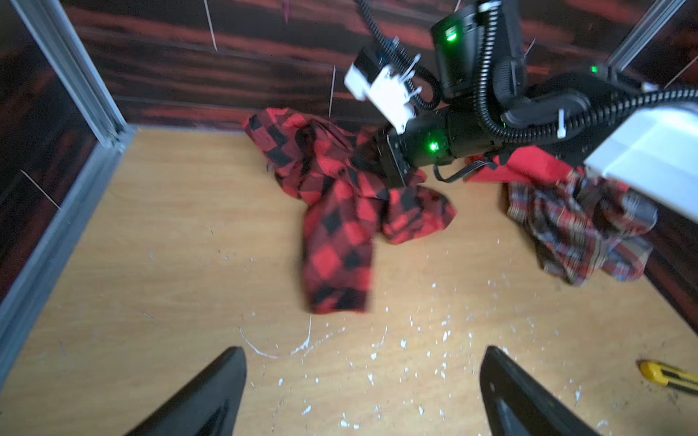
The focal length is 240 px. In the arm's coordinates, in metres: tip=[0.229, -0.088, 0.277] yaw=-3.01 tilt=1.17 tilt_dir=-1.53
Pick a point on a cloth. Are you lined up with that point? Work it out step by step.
Cloth: pixel (313, 155)
Going straight down, the gripper lands at: (306, 414)
Error right in the picture ≈ -0.033 m, after correcting for the viewing angle (in raw pixels, the point is right of the landing spot)
Error up in the picture ≈ 0.329 m
Picture right, in the arm's axes = (cos(yaw), sin(yaw)) = (cos(-3.01), sin(-3.01)) = (-0.991, -0.131)
Picture up, in the arm's axes = (-sin(yaw), cos(yaw)) = (0.131, -0.991)
Move = error right * picture right + error up * picture up = -0.033 * (-0.991, -0.131) + 0.329 * (0.131, -0.991) = (0.076, -0.322) m
New position = tip + move = (0.229, -0.088) + (0.076, -0.322) = (0.305, -0.410) m
Length of the move = sqrt(0.076^2 + (-0.322)^2) = 0.331 m
Lined up (within 0.02 m)? 0.331 >= 0.02, so no
